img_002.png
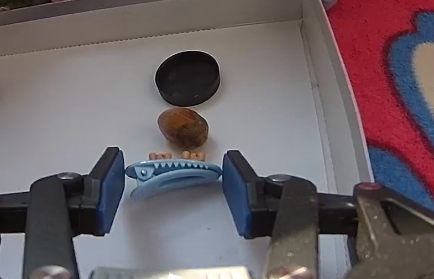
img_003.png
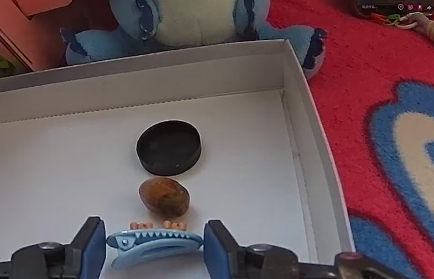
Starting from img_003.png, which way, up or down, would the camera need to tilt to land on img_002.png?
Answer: down
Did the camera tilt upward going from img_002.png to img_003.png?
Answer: yes
